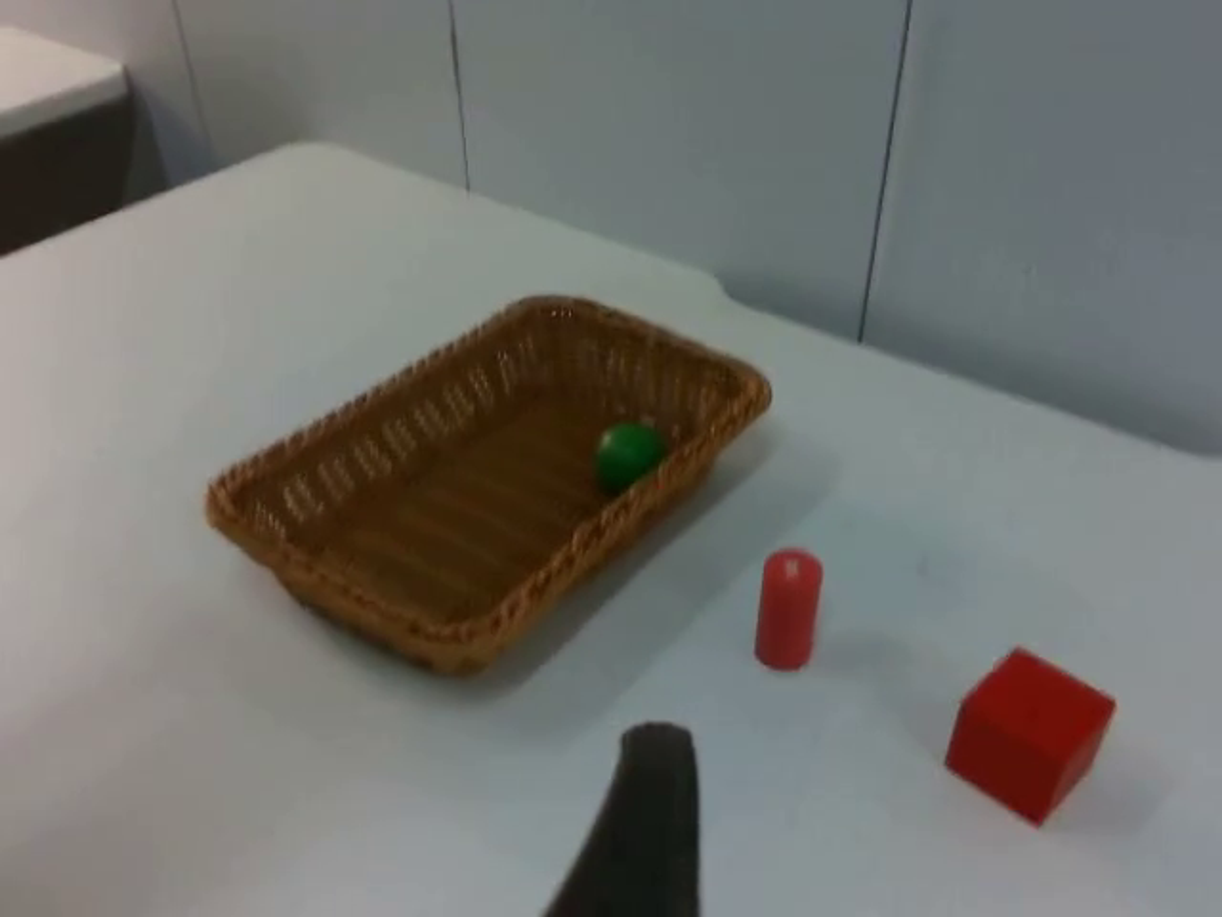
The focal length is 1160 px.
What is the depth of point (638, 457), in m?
0.660
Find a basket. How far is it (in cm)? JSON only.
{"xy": [365, 598], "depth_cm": 54.5}
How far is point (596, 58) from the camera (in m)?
0.912
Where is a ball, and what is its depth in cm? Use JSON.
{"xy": [629, 457], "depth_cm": 66.1}
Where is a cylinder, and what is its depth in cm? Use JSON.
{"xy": [787, 608], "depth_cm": 56.3}
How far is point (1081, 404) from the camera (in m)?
0.812
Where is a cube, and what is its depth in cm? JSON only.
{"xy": [1030, 730], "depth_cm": 49.9}
